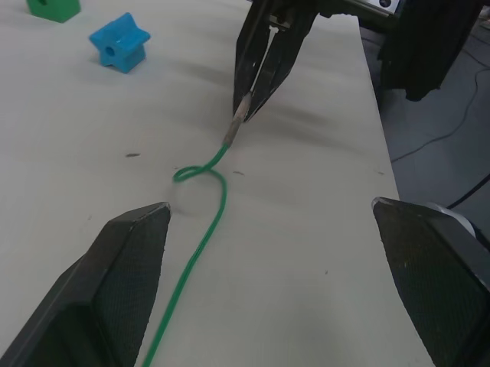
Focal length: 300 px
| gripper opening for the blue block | 3.8cm |
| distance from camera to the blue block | 20.4cm |
